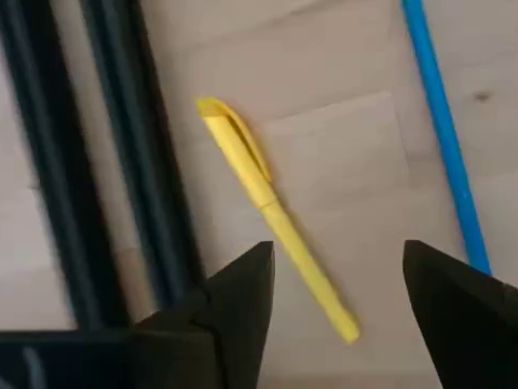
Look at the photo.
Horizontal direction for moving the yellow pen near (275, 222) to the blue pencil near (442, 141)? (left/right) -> right
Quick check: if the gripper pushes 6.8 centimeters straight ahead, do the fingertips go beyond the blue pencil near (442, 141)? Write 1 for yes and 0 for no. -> 1
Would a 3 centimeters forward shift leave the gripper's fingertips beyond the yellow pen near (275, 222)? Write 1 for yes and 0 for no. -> 0
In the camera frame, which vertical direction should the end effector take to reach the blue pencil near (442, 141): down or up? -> up
